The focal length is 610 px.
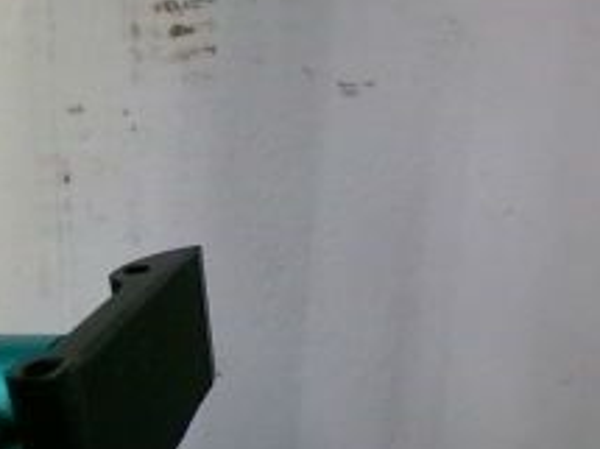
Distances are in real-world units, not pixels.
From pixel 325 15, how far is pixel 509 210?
0.396ft

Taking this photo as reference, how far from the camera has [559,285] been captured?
0.853ft

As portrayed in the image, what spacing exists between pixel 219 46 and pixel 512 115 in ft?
0.446

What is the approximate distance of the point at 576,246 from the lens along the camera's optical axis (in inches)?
10.17

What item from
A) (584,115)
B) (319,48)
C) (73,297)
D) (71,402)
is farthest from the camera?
(73,297)

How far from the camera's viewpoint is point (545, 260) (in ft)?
0.856

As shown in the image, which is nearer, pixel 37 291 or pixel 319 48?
pixel 319 48

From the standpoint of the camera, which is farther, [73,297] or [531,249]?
[73,297]

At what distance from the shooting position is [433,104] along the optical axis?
27.1 cm

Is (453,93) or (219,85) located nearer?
(453,93)

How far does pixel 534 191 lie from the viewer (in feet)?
0.859

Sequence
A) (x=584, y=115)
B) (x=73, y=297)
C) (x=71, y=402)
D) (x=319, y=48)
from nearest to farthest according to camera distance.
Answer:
1. (x=71, y=402)
2. (x=584, y=115)
3. (x=319, y=48)
4. (x=73, y=297)

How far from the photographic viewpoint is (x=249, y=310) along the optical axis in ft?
0.945

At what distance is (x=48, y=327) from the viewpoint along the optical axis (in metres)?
0.307

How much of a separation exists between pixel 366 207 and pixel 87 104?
0.137 meters

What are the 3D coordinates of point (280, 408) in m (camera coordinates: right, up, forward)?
(-0.009, -0.087, 0.286)

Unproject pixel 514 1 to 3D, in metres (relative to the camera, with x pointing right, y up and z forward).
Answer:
(0.096, 0.099, 0.263)

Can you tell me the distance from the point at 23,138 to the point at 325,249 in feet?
0.490

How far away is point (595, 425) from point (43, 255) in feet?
0.888

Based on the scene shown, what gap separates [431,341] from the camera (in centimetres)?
27.1

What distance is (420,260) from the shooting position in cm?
27.2

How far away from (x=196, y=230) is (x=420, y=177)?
106mm

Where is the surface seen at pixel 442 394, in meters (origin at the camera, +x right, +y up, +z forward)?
(0.066, -0.079, 0.271)
